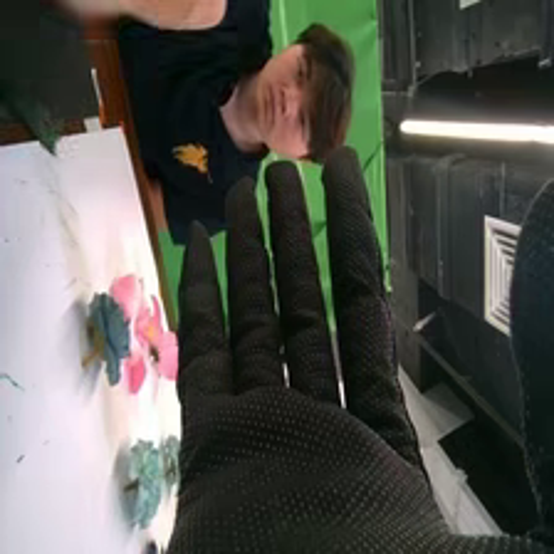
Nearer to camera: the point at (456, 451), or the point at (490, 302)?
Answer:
point at (490, 302)
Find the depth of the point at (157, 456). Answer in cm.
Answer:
27.0
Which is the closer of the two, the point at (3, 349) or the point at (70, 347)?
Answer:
point at (3, 349)
